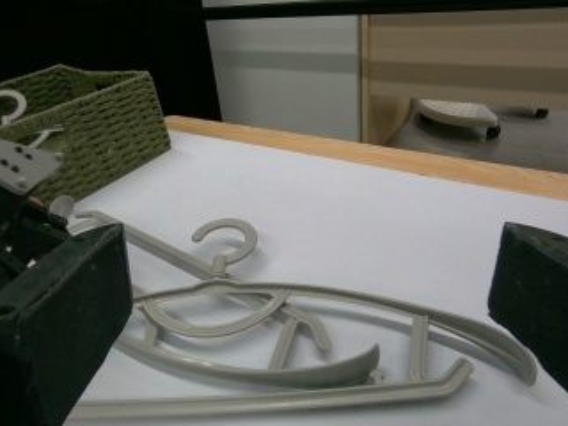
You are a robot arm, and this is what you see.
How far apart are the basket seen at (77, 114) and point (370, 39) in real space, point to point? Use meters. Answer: 1.217 meters
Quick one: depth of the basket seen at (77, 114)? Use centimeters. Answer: 47.4 centimeters
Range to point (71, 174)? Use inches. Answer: 19.0 inches
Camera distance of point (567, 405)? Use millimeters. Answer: 226 millimeters
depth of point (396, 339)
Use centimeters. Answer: 27.8 centimeters
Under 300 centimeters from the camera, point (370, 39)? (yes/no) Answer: yes
